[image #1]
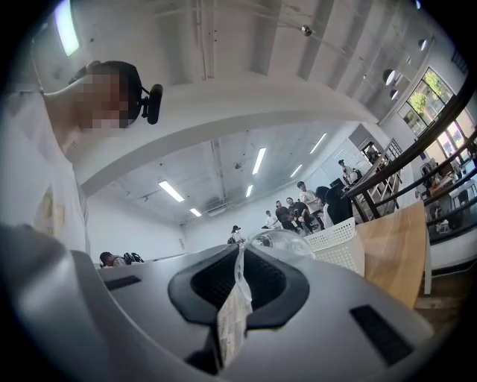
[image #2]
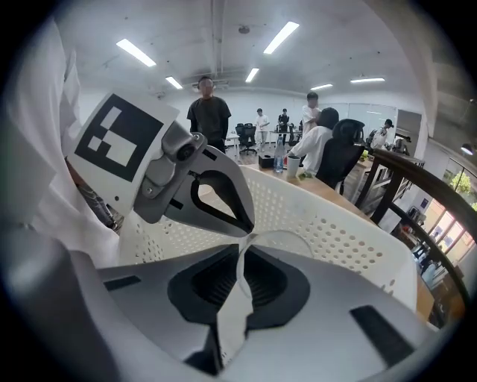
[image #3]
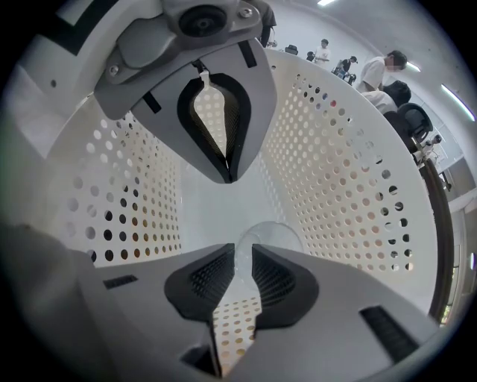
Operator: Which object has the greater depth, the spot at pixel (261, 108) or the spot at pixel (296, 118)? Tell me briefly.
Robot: The spot at pixel (296, 118) is the more distant one.
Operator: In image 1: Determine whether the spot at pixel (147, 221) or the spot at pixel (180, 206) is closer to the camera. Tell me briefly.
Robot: the spot at pixel (147, 221)
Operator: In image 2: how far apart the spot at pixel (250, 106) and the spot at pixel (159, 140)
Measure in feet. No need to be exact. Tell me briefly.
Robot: Roughly 19ft.
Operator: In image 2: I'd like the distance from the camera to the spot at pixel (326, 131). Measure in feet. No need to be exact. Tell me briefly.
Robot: Approximately 3ft.
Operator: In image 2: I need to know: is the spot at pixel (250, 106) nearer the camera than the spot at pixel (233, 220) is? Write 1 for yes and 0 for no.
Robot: 0
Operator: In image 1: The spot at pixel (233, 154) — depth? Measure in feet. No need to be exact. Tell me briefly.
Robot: Estimated at 12ft.
